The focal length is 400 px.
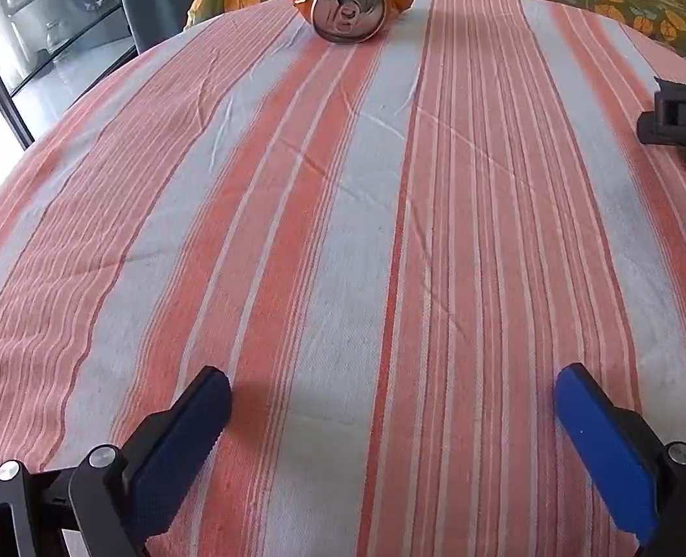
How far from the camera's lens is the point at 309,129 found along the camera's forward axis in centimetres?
18.1

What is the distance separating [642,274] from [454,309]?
0.079 meters

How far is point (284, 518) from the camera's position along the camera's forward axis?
0.305 ft

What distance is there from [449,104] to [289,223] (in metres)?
0.106

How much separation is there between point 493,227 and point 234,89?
0.171m

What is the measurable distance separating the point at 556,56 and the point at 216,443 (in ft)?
0.979

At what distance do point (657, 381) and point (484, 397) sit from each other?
62 millimetres

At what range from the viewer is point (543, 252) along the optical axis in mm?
130

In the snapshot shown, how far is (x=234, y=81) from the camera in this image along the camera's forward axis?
0.718ft

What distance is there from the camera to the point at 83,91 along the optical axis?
1.258 m

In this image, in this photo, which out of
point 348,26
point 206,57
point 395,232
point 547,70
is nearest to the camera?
point 395,232

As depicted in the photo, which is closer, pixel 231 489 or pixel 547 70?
pixel 231 489

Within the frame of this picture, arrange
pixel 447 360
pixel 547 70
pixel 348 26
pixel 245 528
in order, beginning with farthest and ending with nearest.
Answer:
pixel 348 26 > pixel 547 70 > pixel 447 360 > pixel 245 528

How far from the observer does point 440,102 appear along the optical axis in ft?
0.608

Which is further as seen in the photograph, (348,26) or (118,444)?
(348,26)

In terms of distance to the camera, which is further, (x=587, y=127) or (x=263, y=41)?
(x=263, y=41)

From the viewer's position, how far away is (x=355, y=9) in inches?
8.49

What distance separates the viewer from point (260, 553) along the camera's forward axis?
0.088m

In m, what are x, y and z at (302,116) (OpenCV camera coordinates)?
(-0.022, -0.080, 0.187)

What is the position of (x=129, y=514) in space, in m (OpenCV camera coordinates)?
(-0.043, 0.045, 0.058)

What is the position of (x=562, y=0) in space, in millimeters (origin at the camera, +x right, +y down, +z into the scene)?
(223, -297, 296)

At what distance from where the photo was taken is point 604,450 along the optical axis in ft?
0.233

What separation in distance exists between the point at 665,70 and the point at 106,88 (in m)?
0.463
